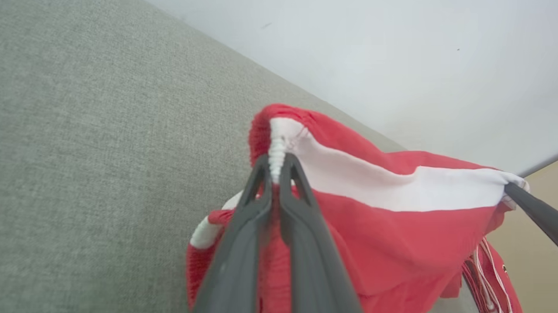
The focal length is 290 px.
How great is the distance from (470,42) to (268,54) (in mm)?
452

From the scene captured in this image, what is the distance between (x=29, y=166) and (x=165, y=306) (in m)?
0.089

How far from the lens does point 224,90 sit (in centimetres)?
27.1

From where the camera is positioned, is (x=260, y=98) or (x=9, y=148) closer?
(x=9, y=148)

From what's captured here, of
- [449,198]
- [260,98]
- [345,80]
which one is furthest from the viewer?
[345,80]

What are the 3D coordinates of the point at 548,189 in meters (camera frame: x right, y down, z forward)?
(1.040, 0.127, 1.076)

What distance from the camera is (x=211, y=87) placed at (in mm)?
257

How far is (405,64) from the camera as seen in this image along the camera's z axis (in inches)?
25.01

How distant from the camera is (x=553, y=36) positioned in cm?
64.6

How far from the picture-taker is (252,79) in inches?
13.16

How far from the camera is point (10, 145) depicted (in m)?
0.121

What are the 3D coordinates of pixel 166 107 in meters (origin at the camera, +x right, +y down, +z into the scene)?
(-0.080, -0.035, 0.202)

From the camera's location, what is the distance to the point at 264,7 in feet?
1.572

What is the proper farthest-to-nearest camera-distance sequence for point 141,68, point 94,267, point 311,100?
1. point 311,100
2. point 141,68
3. point 94,267

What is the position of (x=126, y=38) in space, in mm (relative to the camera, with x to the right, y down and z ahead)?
(-121, -94, 219)

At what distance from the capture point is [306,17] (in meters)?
0.508

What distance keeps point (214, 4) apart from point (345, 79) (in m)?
0.318

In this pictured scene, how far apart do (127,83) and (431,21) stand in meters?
0.595

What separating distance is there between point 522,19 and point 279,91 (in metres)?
0.603

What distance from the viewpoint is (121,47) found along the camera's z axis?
0.208m

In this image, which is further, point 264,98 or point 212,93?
point 264,98

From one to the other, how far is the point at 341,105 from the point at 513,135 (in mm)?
695

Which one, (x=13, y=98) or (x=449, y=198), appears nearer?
(x=13, y=98)
